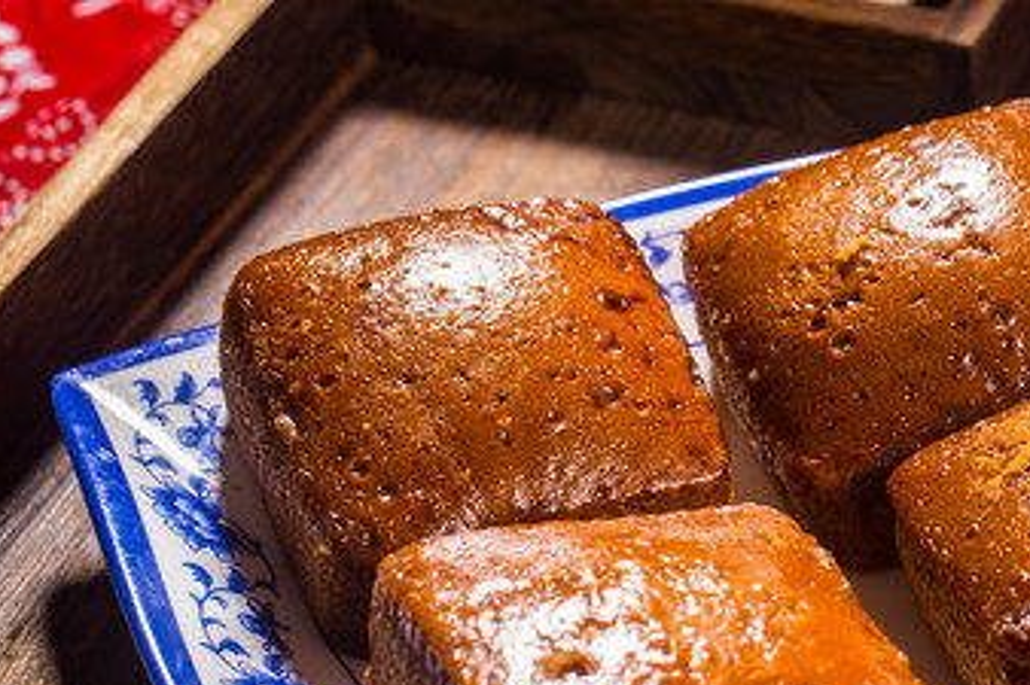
- Depth reading at the glazed cake top near [653, 640]? Report lengths in inches.
- 13.5 inches
